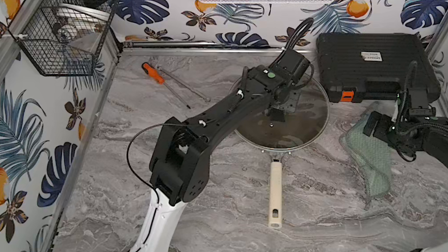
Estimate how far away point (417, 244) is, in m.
0.83
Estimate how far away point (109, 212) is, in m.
0.87
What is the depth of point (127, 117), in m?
1.06
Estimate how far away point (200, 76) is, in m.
1.16
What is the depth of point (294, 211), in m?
0.87
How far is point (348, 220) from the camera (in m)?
0.86
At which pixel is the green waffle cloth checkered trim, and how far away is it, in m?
(373, 158), 0.944 m
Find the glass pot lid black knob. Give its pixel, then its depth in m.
(304, 123), 1.000 m
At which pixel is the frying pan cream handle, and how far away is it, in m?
(275, 183), 0.813 m
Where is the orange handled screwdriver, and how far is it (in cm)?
(146, 67), 116.0 cm
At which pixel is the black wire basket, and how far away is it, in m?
(61, 27), 0.851 m
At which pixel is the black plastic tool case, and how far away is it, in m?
(361, 66), 1.113 m
